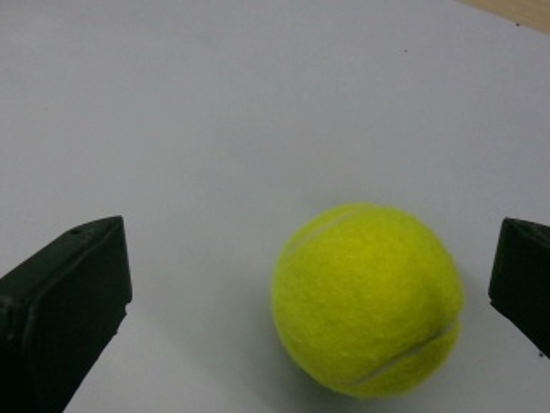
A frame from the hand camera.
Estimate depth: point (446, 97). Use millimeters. Close to 230 millimeters.
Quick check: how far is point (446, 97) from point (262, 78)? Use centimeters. About 11.5 centimeters apart.
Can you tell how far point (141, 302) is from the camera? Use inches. 6.8 inches.
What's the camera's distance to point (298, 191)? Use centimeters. I'd say 19.9 centimeters.
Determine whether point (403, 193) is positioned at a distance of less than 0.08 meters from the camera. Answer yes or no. no
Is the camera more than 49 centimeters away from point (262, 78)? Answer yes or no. no
